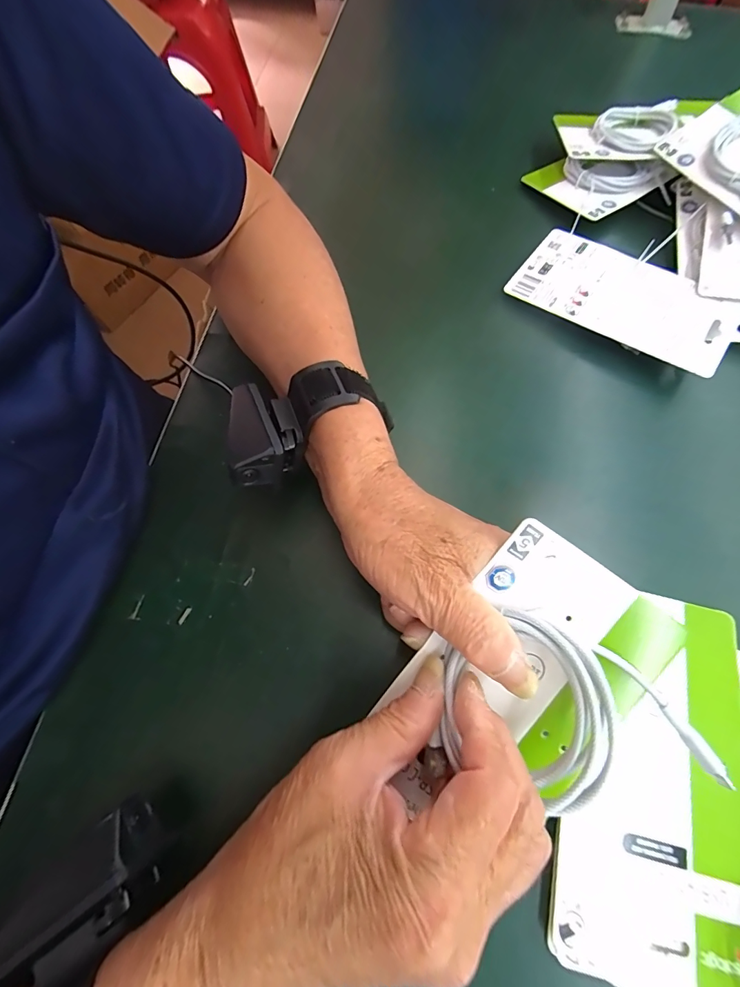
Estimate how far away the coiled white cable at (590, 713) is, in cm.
18.9
